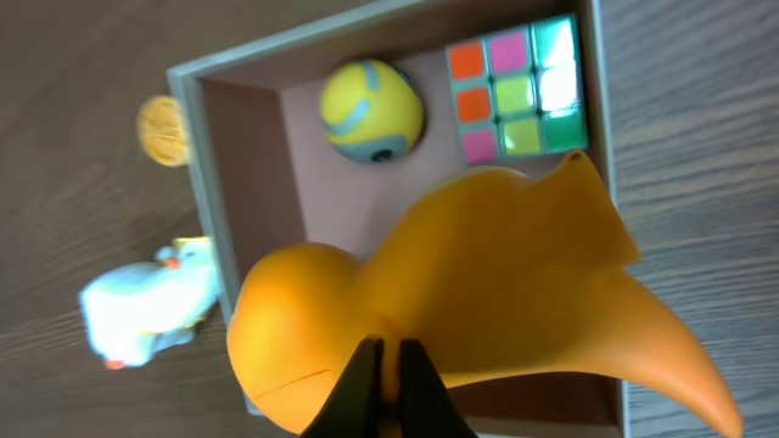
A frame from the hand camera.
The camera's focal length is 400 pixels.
Question: Is the round yellow toy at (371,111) sitting left or right of the multicoloured puzzle cube at (515,73) in the photo?
Answer: Left

Question: In the robot's view, is the multicoloured puzzle cube at (515,73) narrower than 0.1 meters?
Answer: Yes

Question: Does the round yellow toy have a width smaller than 0.04 meters?
Answer: No

